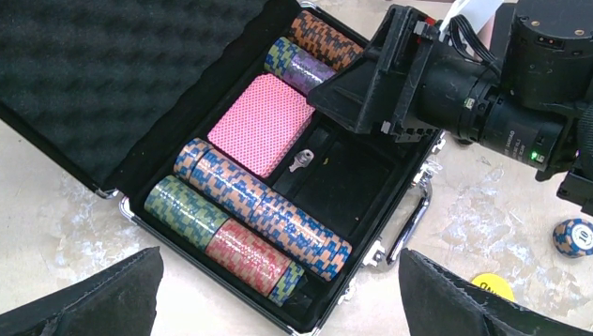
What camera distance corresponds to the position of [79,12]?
27.9 cm

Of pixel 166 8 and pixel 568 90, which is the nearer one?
pixel 568 90

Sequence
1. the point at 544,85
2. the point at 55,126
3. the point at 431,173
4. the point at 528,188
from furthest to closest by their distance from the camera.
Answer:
the point at 528,188 > the point at 431,173 > the point at 55,126 > the point at 544,85

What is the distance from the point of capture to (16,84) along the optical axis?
0.262 meters

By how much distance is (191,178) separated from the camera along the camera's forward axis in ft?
1.196

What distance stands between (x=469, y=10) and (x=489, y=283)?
0.263m

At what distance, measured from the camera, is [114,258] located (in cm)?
36.9

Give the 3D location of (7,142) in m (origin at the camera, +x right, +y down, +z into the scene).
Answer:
(-0.281, -0.025, 0.394)

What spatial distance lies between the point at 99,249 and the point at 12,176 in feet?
0.363

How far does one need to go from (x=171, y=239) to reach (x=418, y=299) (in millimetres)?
271

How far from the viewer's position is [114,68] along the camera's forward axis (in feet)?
1.045

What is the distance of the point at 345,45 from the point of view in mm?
426

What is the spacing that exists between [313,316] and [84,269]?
0.694ft

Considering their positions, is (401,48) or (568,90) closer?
(568,90)

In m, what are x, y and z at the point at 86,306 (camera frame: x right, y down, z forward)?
(-0.049, 0.032, 0.092)

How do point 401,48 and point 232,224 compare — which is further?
point 232,224

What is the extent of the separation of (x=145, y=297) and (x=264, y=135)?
0.282 meters

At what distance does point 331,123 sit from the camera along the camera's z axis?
1.406ft

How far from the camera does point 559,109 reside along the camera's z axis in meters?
0.249

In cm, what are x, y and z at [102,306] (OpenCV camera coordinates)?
(-4.9, 3.5, 9.9)

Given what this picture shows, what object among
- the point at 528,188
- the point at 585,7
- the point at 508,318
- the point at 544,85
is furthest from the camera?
the point at 528,188

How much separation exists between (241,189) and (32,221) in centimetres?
19.9

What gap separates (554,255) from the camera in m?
0.426
